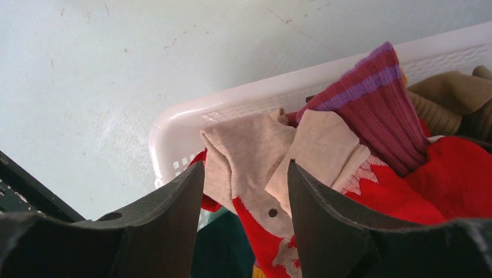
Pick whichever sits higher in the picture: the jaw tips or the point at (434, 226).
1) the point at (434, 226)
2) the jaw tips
2

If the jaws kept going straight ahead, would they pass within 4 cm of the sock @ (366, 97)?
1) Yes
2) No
2

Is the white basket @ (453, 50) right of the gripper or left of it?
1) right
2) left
1

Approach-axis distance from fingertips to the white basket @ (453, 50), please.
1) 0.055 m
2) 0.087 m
2

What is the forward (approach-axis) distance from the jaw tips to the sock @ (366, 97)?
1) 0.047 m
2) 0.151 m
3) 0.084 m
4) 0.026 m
1

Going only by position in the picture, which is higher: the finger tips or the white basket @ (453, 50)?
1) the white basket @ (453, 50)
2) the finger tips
1

